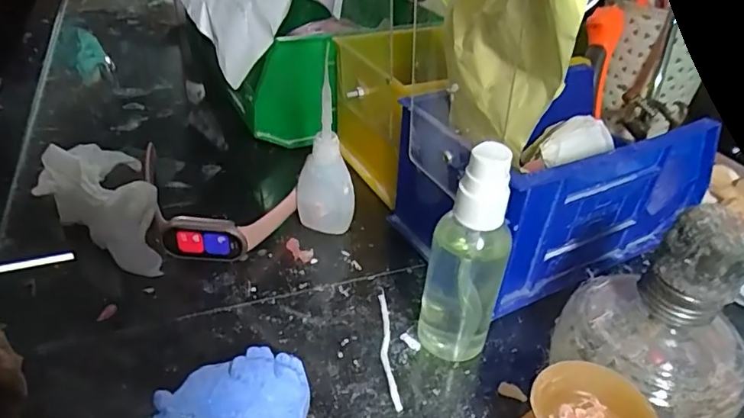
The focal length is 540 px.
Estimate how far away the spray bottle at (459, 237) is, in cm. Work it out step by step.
Opposite edges: (497, 141), (439, 358)
Physical size ≈ 10.2 cm
Size in pixels = √((497 − 439)² + (358 − 141)²) = 225 px
Distance = focal length × physical size ÷ size in pixels = 540 × 10.2 ÷ 225 = 24.5 cm
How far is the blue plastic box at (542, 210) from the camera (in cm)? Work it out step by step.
Opposite edges: (395, 190), (706, 190)
Physical size ≈ 18.7 cm
Size in pixels = 706 − 395 = 311 px
Distance = focal length × physical size ÷ size in pixels = 540 × 18.7 ÷ 311 = 32.5 cm
